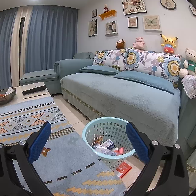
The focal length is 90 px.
sensor-to-teal sofa at pixel (119,96) distance:
24.2 inches.
distance camera to the pale turquoise perforated basket at pixel (109,125):
20.4 inches.
measured distance the teal sofa at pixel (119,96) to the pale turquoise perforated basket at pixel (109,125):
8.2 inches.
